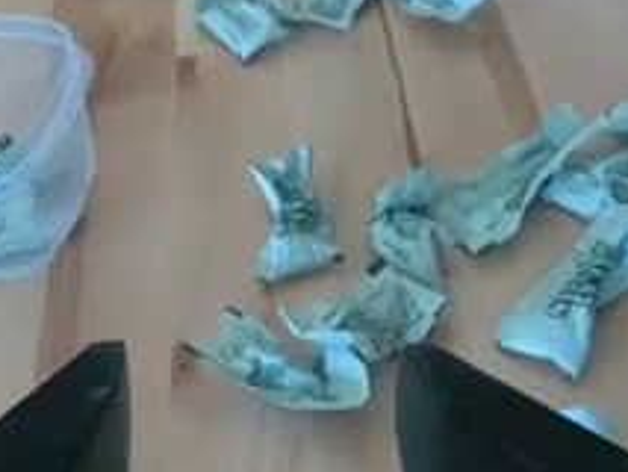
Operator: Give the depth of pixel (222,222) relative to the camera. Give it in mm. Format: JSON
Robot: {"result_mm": 327}
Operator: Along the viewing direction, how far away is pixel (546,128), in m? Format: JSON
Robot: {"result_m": 0.327}
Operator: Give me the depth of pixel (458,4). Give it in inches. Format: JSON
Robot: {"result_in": 14.8}
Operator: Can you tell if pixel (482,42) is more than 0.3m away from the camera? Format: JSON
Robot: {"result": true}
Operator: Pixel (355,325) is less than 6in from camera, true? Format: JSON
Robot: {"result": false}
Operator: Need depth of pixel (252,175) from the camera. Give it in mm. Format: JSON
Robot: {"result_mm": 341}
